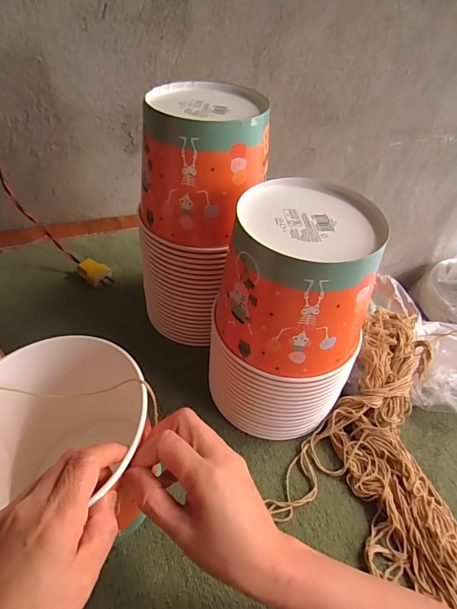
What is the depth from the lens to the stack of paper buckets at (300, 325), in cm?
41.5
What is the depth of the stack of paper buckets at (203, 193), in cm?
48.8
